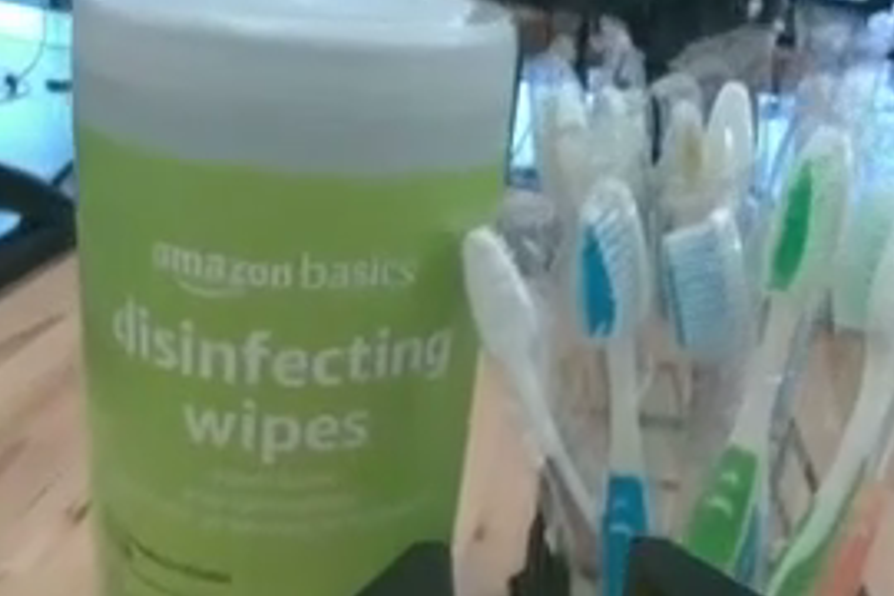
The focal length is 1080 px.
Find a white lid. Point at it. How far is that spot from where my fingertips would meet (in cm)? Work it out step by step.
Where the fingertips would meet: pixel (550, 581), depth ≈ 11.0 cm
White lid: pixel (269, 64), depth ≈ 21.7 cm
Forward = object depth - fingertip depth = 21.7 - 11.0 = 10.7 cm
Right of the fingertips ≈ -4.7 cm
Down from the fingertips ≈ -8.6 cm
Straight-line distance = √(forward² + right² + down²) = √(10.7² + (-4.7)² + (-8.6)²) = 14.5 cm
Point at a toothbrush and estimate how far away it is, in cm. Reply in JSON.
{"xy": [617, 253], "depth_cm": 22.0}
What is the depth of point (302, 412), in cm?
25.1
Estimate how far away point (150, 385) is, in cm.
25.4
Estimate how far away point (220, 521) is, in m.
0.264
